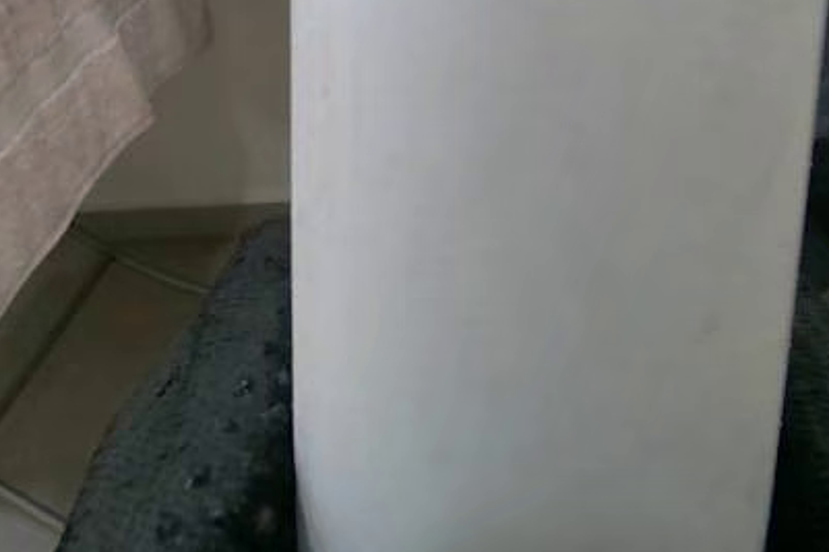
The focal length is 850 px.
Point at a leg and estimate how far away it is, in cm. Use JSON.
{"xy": [559, 168], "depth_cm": 5.4}
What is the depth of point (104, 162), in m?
0.79
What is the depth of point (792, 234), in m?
0.06
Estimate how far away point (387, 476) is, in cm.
5.6
